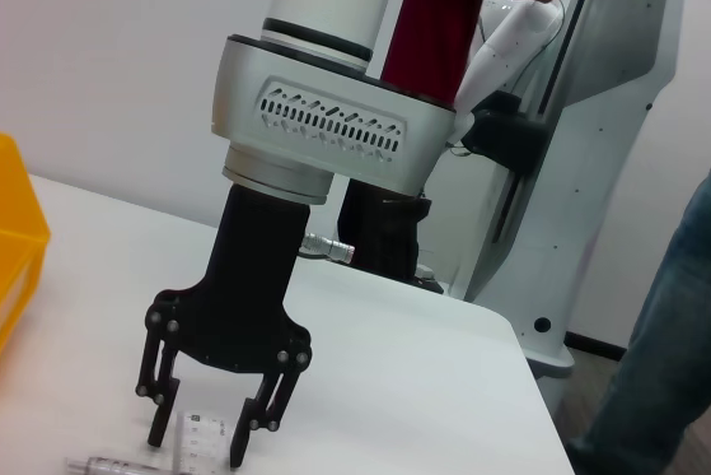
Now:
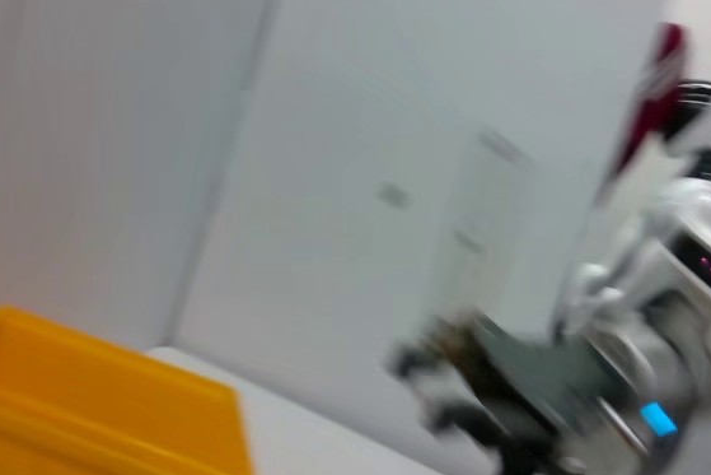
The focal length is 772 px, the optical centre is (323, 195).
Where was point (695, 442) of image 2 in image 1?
[530, 232]
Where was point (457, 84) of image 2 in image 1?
out of view
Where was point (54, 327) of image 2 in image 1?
out of view
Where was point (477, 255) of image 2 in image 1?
hidden
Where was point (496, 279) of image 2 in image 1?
hidden
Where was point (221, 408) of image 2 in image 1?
[3, 160]
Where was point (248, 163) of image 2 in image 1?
out of view
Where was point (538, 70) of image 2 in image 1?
out of view
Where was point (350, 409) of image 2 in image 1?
[182, 198]
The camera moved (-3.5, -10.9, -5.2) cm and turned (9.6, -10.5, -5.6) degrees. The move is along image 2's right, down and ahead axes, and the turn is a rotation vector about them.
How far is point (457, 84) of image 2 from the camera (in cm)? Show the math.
In image 1: out of view, so can't triangulate
Depth ≈ 84.9 cm
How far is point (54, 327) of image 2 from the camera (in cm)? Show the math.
In image 1: out of view, so can't triangulate
Depth ≈ 57.3 cm
